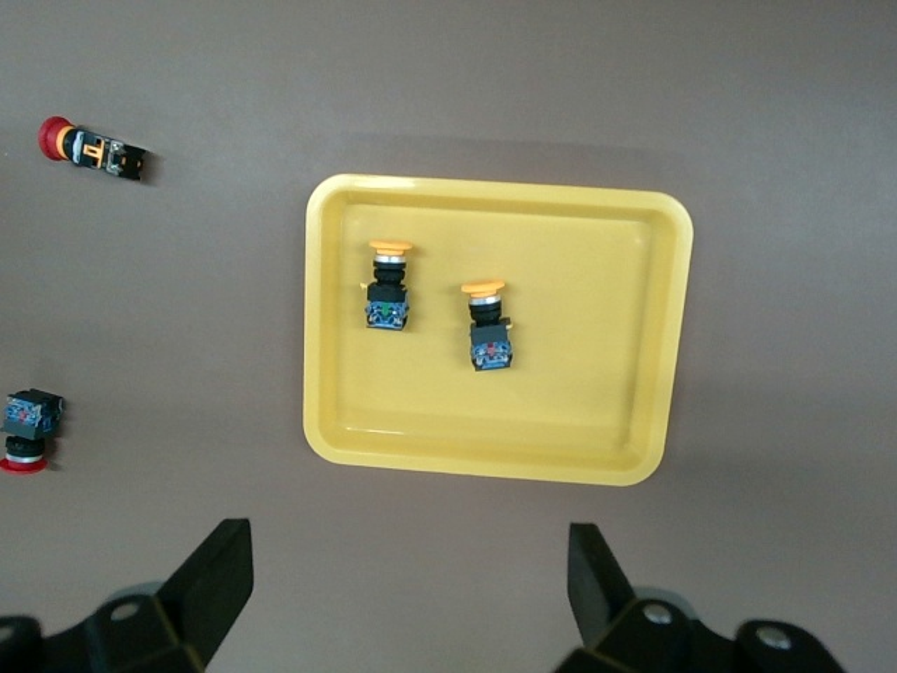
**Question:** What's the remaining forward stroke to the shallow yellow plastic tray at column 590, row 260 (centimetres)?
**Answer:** 33.9

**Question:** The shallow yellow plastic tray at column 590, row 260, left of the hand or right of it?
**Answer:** right

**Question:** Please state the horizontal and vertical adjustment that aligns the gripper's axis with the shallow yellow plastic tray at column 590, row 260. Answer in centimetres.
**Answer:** right by 14.0 and up by 9.2

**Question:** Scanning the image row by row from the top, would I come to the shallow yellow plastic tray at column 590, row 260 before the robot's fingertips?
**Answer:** yes

